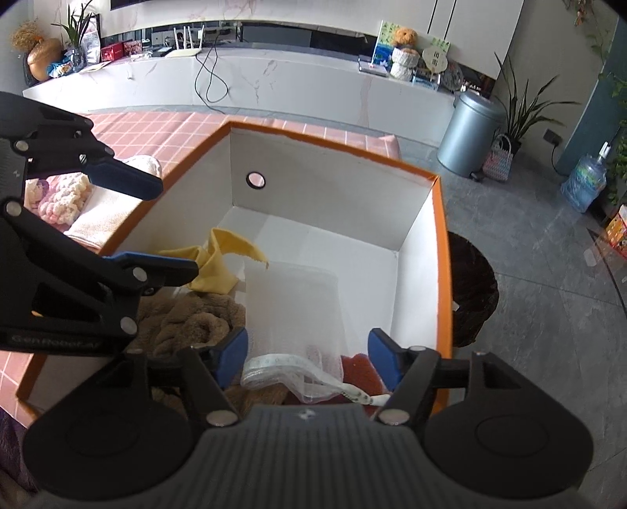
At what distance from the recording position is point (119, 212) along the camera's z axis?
27.7cm

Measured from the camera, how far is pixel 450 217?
1.055 metres

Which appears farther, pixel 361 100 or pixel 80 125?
pixel 361 100

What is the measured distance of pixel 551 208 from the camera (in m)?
1.284

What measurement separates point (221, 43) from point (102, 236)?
1.630 meters

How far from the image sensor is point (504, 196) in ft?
4.044

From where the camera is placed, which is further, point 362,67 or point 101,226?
point 362,67

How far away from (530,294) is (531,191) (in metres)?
0.889

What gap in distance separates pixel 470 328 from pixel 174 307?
58.4 cm

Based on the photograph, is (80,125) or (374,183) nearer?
(80,125)

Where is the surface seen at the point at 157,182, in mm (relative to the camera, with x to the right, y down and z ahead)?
(-96, -53, 164)

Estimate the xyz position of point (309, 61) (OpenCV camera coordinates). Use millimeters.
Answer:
(6, -1011, 1210)

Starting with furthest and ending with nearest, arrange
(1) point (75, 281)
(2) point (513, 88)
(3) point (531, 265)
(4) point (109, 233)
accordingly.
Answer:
1. (2) point (513, 88)
2. (3) point (531, 265)
3. (4) point (109, 233)
4. (1) point (75, 281)

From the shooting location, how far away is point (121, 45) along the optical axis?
1.259 metres

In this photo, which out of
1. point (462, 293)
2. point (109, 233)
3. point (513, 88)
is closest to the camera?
point (109, 233)

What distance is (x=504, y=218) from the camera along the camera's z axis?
3.659 ft

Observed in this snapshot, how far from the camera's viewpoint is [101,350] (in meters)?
0.078

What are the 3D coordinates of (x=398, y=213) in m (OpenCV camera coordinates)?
(0.093, -0.053, 0.292)

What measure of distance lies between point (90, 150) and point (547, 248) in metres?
1.548

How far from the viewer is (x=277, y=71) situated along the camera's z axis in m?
1.226

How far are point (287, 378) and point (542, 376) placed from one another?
37.55 inches

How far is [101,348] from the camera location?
0.078 m

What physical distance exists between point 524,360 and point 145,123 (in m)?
1.180
